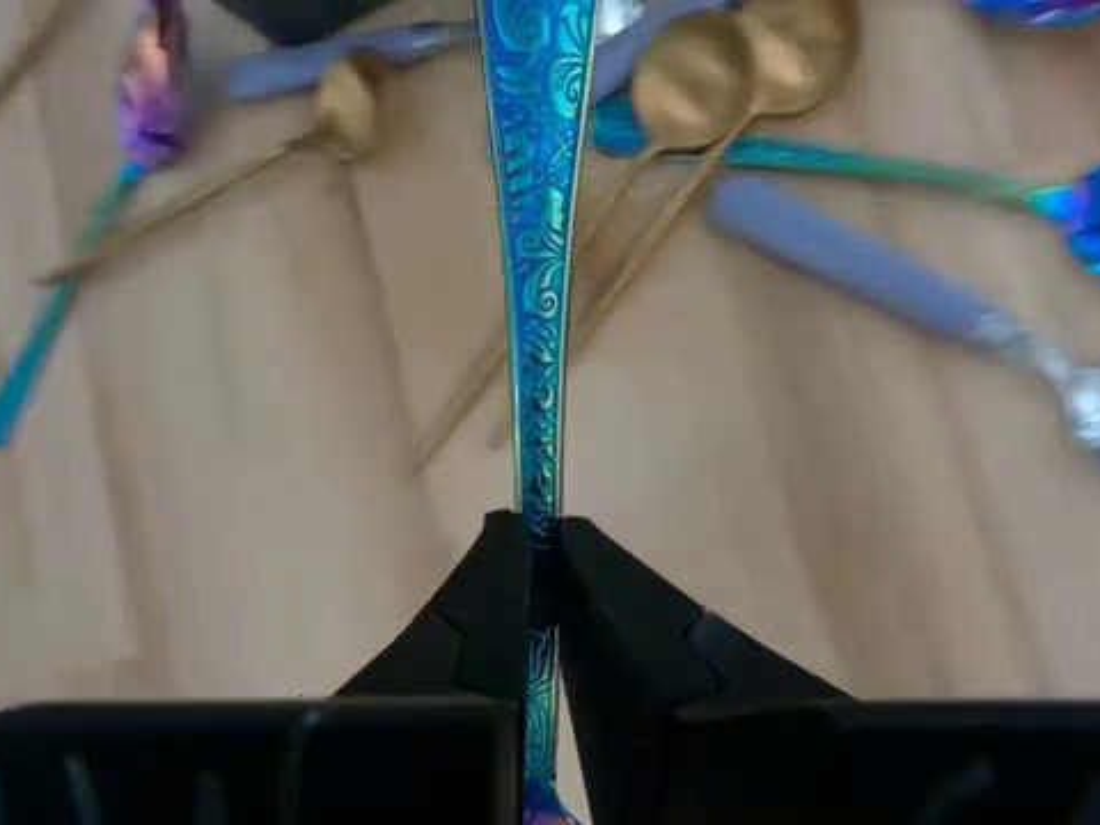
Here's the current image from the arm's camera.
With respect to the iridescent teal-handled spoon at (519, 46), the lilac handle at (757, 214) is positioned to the right in the frame.
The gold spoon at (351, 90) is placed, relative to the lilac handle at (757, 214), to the left in this shot.
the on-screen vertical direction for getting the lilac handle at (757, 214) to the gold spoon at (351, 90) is up
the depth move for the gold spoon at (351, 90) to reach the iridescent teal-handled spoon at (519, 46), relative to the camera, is closer
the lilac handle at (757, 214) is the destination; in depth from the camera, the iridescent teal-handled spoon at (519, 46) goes farther
